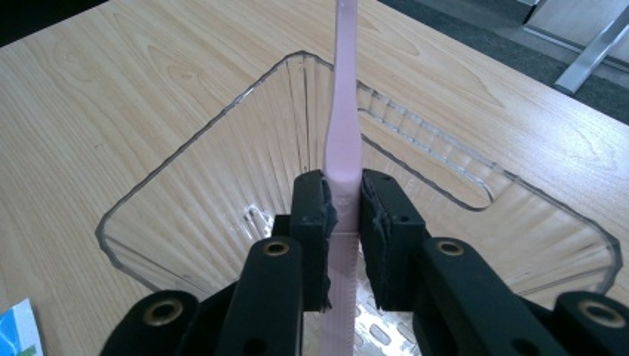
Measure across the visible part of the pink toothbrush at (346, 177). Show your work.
True span: about 1.0 cm
Opposite edges: (325, 177), (360, 178)
Span in the image = sqrt((360 - 325)^2 + (178 - 177)^2) = 35 px
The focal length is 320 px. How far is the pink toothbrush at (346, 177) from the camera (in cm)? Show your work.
Distance = focal length * true span / span in the image = 320 * 1.0 / 35 = 9.1 cm
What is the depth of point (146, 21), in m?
0.324
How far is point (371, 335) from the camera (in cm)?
17.1
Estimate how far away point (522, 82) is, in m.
0.266
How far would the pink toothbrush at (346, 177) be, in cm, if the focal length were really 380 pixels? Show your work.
Distance = focal length * true span / span in the image = 380 * 1.0 / 35 = 10.9 cm
